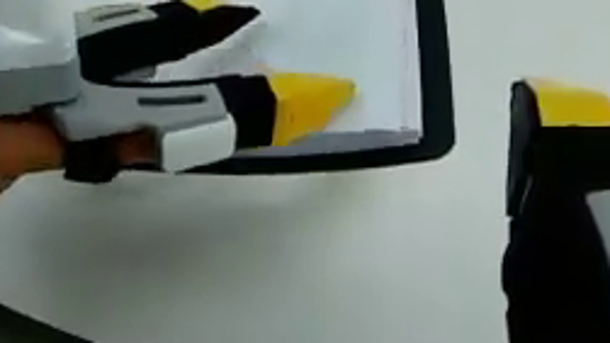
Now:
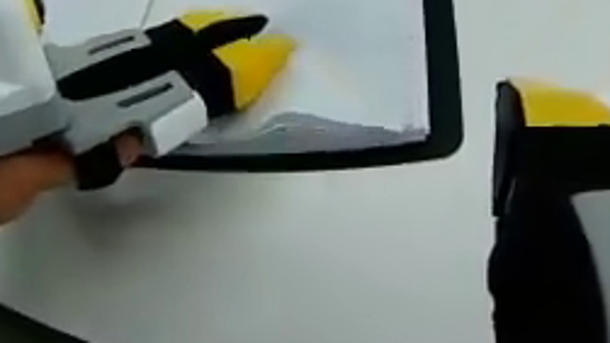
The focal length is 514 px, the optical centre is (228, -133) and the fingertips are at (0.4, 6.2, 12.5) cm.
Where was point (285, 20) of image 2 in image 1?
[284, 29]
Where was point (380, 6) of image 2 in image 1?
[376, 16]
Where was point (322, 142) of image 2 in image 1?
[322, 145]
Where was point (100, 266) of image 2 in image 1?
[96, 265]
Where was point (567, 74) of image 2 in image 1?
[575, 76]
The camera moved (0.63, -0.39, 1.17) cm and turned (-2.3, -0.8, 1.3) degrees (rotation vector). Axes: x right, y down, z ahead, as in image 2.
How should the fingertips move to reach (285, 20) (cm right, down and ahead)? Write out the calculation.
Same point in image 1: (284, 29)
Lens distortion: too large to triangulate
Estimated depth ≈ 28.2 cm
Right of the camera ≈ 3.2 cm
Down from the camera ≈ 8.7 cm
Offset = (right, down, depth) − fingertips = (3.2, 8.7, 28.2) − (0.4, 6.2, 12.5) = (2.8, 2.5, 15.7) cm
Is that point where the fingertips would close? no
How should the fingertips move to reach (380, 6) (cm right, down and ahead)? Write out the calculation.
Same point in image 1: (376, 16)
Lens distortion: too large to triangulate
Estimated depth ≈ 25.6 cm
Right of the camera ≈ 8.0 cm
Down from the camera ≈ 7.3 cm
Offset = (right, down, depth) − fingertips = (8.0, 7.3, 25.6) − (0.4, 6.2, 12.5) = (7.6, 1.1, 13.1) cm
Is that point where the fingertips would close? no
